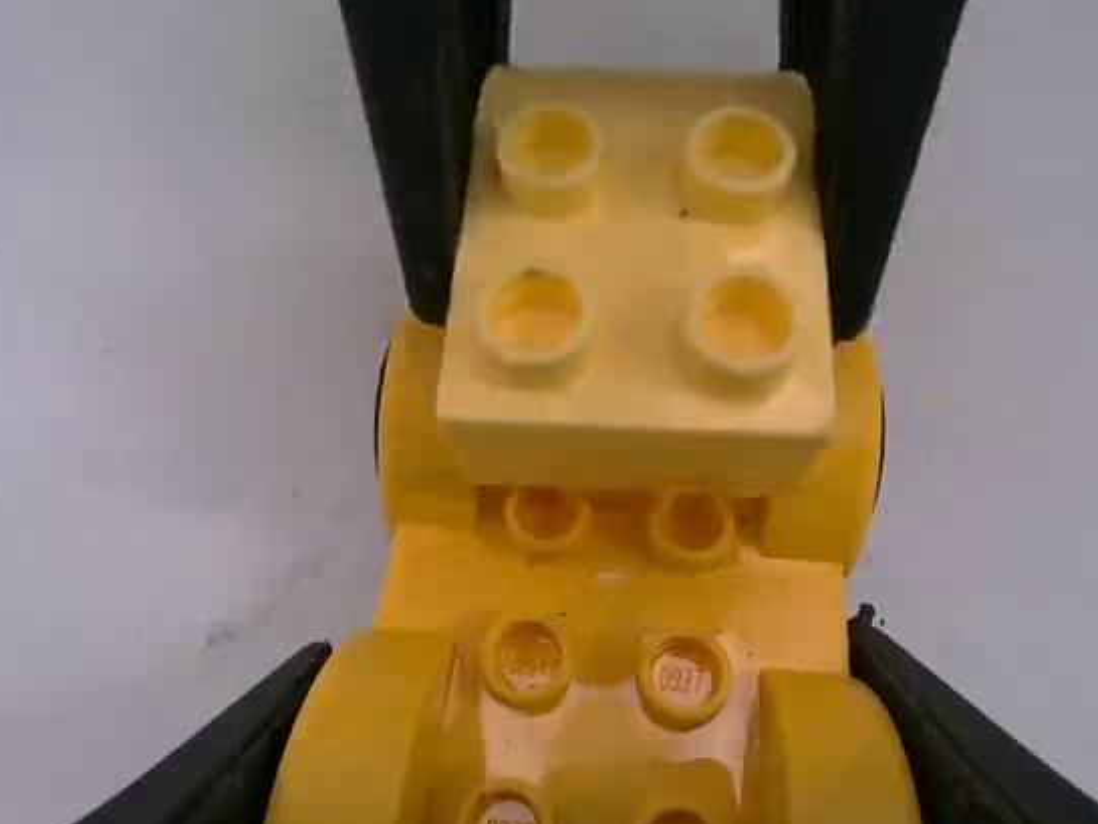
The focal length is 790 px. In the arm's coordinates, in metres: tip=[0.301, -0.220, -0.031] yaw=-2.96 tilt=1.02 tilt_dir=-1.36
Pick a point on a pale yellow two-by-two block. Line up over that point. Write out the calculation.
Pale yellow two-by-two block: at (637, 287)
Spot straight below the gripper: (587, 677)
Error right in the image ≈ 0.006 m
Error up in the image ≈ 0.022 m
Image right, in the arm's axes = (cos(yaw), sin(yaw)) = (cos(-2.96), sin(-2.96)) = (-0.984, -0.181)
Image up, in the arm's axes = (-sin(yaw), cos(yaw)) = (0.181, -0.984)
Move = error right × image right + error up × image up = 0.006 × (-0.984, -0.181) + 0.022 × (0.181, -0.984) = (-0.002, -0.023) m
Target = tip + move = (0.301, -0.220) + (-0.002, -0.023) = (0.299, -0.243) m
Length of the move = √((-0.002)² + (-0.023)²) = 0.023 m
Already lined up (within 0.02 m)? 0.023 ≥ 0.02, so no
